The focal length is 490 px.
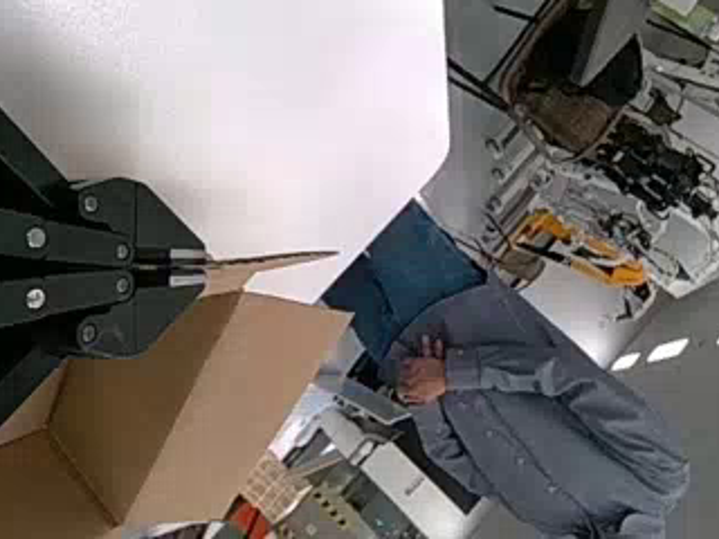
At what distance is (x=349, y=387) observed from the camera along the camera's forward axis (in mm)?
1260

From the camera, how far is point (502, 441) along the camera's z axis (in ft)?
3.384

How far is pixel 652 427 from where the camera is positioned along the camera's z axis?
0.897 metres

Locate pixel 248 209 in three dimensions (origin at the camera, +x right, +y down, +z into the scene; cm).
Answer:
(-9.3, -5.1, 42.3)

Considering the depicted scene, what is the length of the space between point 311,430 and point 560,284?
6.387 m

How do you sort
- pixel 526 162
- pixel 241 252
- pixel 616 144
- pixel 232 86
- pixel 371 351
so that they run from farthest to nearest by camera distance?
pixel 526 162, pixel 616 144, pixel 371 351, pixel 241 252, pixel 232 86

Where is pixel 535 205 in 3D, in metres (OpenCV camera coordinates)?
(2.051, -0.744, 5.480)

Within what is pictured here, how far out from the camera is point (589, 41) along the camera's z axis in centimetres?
106.5

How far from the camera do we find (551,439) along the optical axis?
3.183 feet

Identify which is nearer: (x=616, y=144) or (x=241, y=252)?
(x=241, y=252)

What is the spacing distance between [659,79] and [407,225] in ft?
8.447

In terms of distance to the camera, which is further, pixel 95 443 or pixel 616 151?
pixel 616 151

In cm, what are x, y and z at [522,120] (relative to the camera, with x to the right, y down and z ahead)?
(59.1, -54.2, 170.9)

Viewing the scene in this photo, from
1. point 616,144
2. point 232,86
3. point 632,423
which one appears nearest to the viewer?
point 232,86

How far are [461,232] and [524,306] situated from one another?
329.2 cm

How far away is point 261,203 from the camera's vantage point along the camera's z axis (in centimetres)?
42.9

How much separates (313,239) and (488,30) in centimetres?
214.1

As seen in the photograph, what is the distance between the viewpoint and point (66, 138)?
0.274m

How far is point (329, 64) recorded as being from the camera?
0.380 meters

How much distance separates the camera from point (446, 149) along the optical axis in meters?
0.617

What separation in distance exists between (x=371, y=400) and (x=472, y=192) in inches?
115.73

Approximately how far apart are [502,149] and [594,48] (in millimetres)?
2488

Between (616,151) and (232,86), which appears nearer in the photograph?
(232,86)
